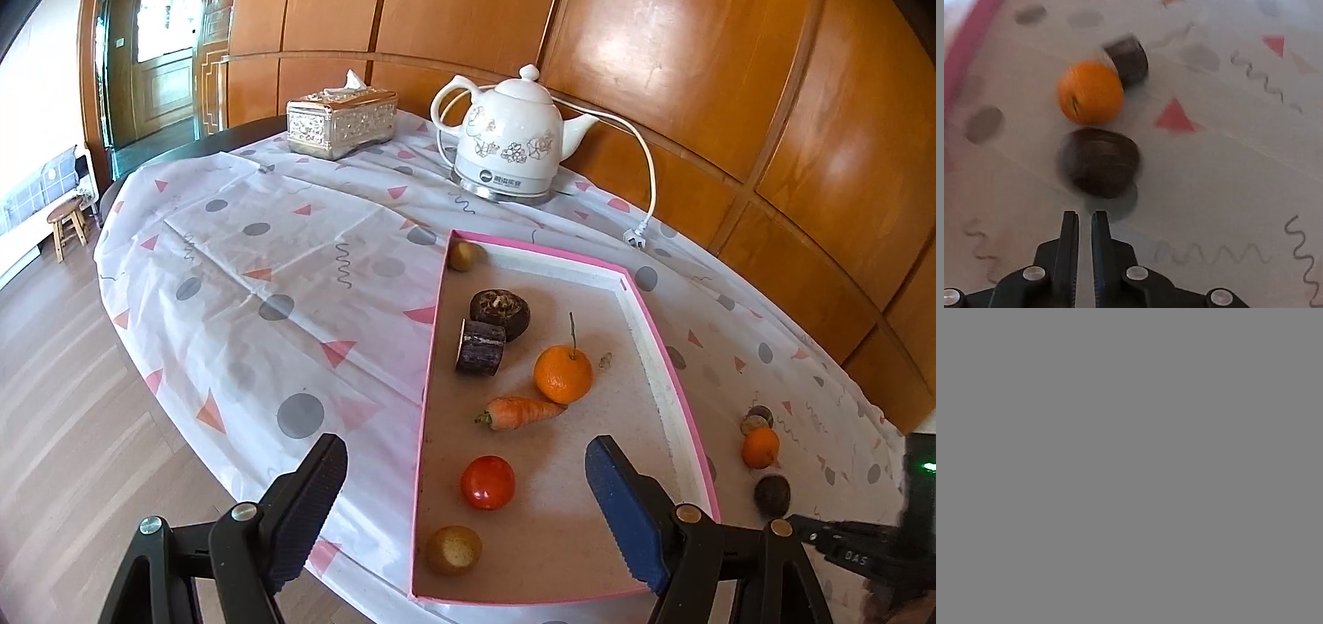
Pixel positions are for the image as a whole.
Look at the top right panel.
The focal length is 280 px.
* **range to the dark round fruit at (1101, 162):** 5.3 inches
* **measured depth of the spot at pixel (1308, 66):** 7.7 inches
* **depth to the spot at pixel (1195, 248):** 5.6 inches
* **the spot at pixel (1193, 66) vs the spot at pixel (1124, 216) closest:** the spot at pixel (1124, 216)
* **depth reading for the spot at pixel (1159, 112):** 7.0 inches
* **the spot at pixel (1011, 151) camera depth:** 6.5 inches
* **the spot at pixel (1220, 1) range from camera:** 8.9 inches
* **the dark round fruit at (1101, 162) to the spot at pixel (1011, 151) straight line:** 2.7 inches
